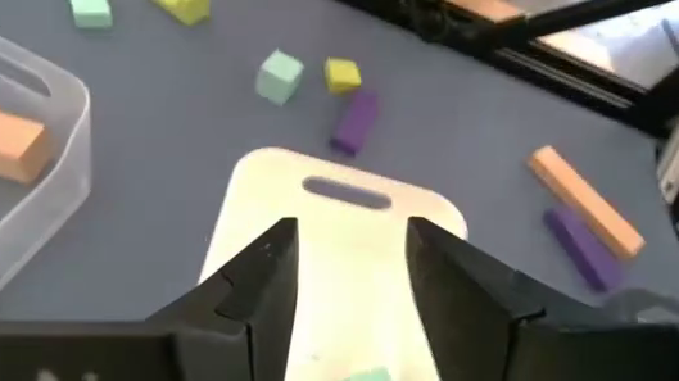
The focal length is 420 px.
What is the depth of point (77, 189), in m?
0.256
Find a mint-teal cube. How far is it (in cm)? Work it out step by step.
Position in the image: (281, 68)
Opposite edges: (268, 98), (289, 55)
Size in pixels = sqrt((289 - 268)^2 + (98 - 55)^2) = 48 px
True size: about 4.1 cm
Depth = focal length * true size / size in pixels = 420 * 4.1 / 48 = 35.9 cm
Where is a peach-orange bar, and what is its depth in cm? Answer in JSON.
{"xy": [550, 166], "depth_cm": 39.6}
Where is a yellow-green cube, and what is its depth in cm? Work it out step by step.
Position in the image: (342, 69)
Opposite edges: (326, 75), (360, 75)
Size in pixels = 360 - 326 = 34 px
True size: about 3.3 cm
Depth = focal length * true size / size in pixels = 420 * 3.3 / 34 = 40.8 cm
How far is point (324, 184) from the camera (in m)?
0.266
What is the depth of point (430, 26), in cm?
48.4
